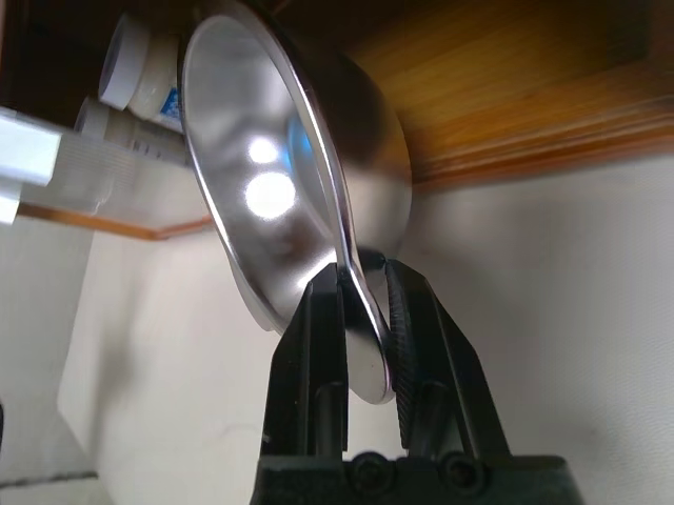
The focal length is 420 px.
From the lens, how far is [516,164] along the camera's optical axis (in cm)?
15.5

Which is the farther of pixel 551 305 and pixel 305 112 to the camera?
pixel 551 305

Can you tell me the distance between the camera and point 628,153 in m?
0.133

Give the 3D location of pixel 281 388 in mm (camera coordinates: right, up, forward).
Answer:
(-8, -23, 70)

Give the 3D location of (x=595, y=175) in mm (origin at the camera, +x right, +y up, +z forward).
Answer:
(90, 26, 140)

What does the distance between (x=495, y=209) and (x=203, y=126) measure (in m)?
0.131

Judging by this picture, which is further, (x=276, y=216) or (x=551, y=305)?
(x=276, y=216)

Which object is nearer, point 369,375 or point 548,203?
point 369,375

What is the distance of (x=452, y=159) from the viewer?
173mm

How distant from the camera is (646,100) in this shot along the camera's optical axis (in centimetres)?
12.3

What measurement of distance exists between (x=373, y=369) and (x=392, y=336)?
12 millimetres

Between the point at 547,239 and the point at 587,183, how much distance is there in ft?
0.075

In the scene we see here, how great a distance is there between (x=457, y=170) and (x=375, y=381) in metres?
0.108

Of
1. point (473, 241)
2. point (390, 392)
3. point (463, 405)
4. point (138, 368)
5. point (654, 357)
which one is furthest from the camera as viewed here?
point (138, 368)

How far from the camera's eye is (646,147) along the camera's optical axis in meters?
0.128

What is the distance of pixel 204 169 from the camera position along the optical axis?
201 millimetres

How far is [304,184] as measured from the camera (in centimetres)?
19.5

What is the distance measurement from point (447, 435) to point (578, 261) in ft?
0.324

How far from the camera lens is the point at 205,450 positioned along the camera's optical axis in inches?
11.88

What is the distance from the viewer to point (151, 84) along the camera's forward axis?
0.863 feet

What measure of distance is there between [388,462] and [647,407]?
10.8 centimetres

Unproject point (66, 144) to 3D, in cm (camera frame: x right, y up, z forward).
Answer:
(-14.7, 6.0, 22.9)

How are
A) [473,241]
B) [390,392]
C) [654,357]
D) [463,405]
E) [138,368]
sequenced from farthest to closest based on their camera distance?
[138,368] → [473,241] → [654,357] → [390,392] → [463,405]
